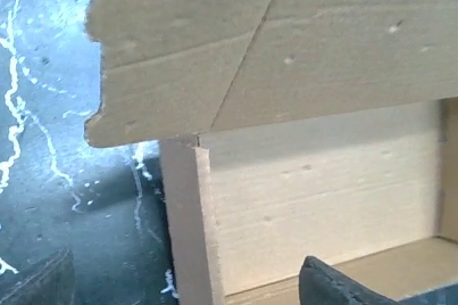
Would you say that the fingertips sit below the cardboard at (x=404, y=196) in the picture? Yes.
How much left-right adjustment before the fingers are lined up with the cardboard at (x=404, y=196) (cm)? 12.8 cm right.
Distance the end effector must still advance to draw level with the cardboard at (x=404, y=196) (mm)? 95 mm.
